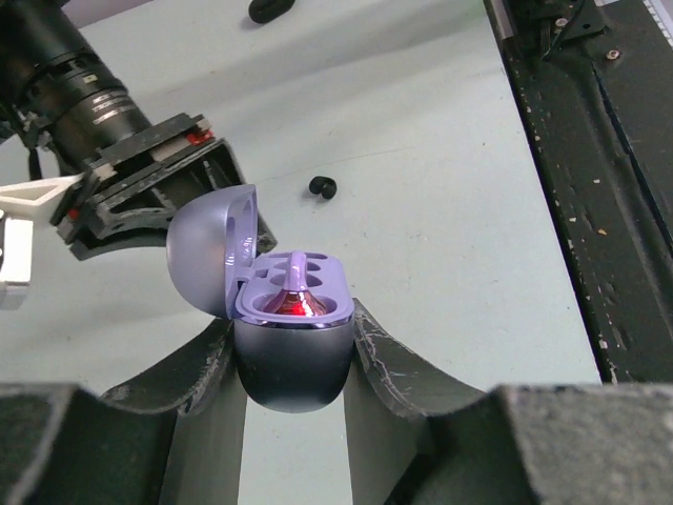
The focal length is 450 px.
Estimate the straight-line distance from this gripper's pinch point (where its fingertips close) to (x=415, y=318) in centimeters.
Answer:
21.5

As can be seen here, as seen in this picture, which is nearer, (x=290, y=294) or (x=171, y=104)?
(x=290, y=294)

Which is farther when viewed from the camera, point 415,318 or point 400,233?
point 400,233

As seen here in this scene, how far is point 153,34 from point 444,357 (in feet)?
2.107

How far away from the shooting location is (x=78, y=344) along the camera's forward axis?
0.429m

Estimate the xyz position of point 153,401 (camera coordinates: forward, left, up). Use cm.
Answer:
(3.2, 1.4, -1.1)

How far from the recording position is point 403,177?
41.5 centimetres

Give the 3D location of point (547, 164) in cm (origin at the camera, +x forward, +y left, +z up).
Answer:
(37.9, -17.0, 7.1)

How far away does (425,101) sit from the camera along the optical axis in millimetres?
450

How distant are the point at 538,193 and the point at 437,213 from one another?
79 mm

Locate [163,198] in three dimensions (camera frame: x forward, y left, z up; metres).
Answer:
(0.249, 0.098, 0.031)

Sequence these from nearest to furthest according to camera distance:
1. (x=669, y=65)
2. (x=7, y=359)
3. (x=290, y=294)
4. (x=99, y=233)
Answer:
(x=290, y=294), (x=99, y=233), (x=669, y=65), (x=7, y=359)

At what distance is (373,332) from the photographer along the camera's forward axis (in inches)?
4.28

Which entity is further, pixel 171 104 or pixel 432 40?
pixel 171 104

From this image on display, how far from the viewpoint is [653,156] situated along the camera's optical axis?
1.160 ft

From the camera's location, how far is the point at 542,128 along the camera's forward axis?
39.6 centimetres

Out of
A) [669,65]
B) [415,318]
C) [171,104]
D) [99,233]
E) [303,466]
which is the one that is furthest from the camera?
[171,104]

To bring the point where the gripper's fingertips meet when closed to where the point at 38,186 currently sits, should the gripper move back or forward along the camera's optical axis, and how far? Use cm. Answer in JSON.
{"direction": "forward", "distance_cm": 6.2}

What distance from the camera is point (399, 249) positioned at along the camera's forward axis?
381 millimetres

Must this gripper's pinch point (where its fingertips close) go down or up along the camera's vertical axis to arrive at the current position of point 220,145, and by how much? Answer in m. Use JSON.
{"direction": "up", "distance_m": 0.087}

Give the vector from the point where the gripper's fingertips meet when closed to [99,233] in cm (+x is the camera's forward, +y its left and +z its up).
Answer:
(8.5, 11.5, 3.0)

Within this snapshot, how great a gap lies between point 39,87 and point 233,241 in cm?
20.2

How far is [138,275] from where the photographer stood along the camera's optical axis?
44.9 centimetres

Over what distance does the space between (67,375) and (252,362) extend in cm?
41.6

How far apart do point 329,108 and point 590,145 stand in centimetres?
24.7

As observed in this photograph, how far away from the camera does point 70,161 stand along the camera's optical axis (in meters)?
0.245

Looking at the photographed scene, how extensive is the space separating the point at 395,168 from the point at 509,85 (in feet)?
0.433
